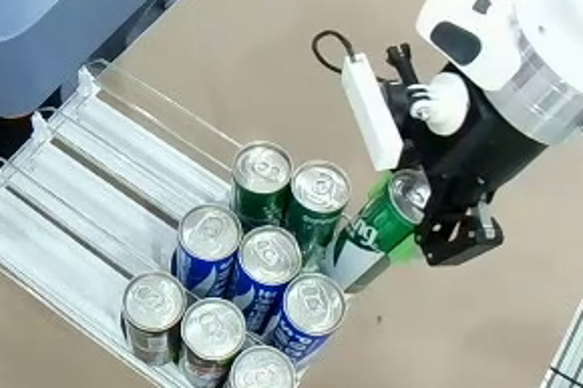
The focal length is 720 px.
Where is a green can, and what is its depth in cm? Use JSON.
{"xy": [320, 185], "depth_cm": 60.6}
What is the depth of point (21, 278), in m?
0.700
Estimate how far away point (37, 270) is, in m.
0.705
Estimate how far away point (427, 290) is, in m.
0.731
